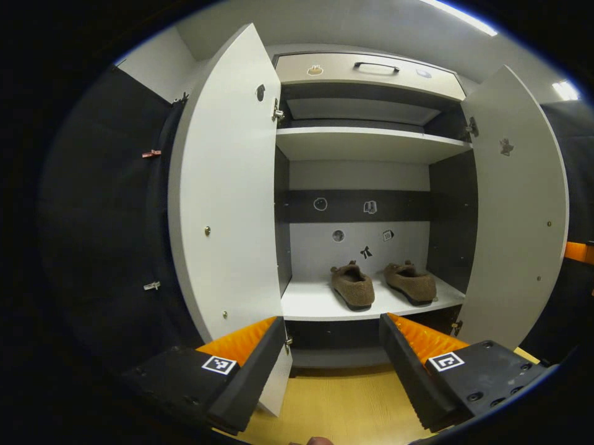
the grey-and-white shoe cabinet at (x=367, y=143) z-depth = 0.44 m
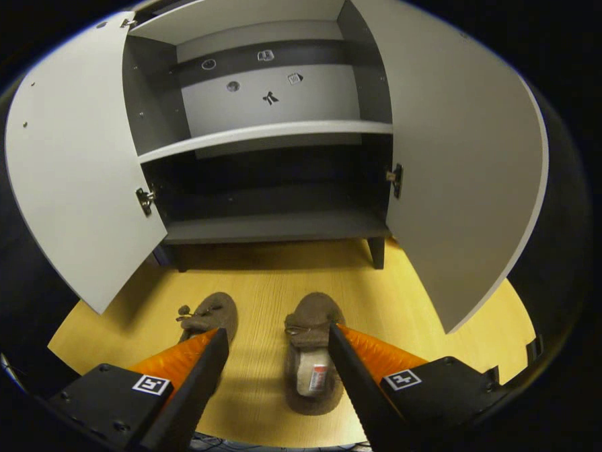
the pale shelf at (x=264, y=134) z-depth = 0.30 m
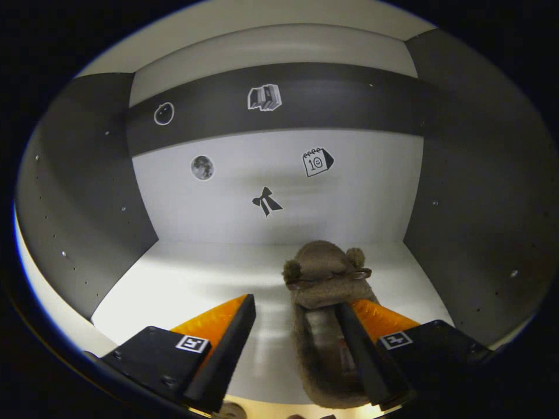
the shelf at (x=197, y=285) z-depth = 0.23 m
